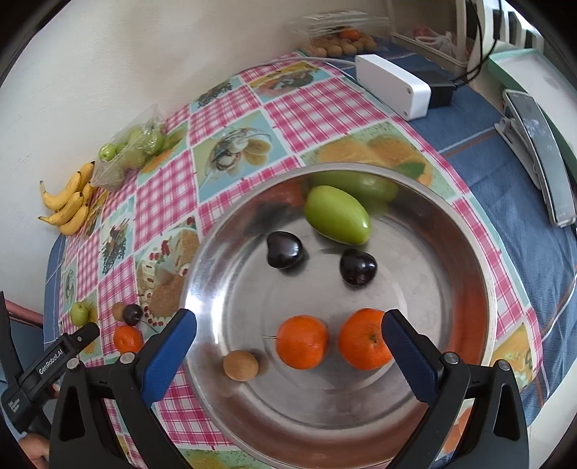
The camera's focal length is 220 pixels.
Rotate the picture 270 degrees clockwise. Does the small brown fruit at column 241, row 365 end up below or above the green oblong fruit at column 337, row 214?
Below.
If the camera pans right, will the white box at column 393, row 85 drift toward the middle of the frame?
Yes.
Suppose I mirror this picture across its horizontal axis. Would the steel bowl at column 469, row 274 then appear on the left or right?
Right.
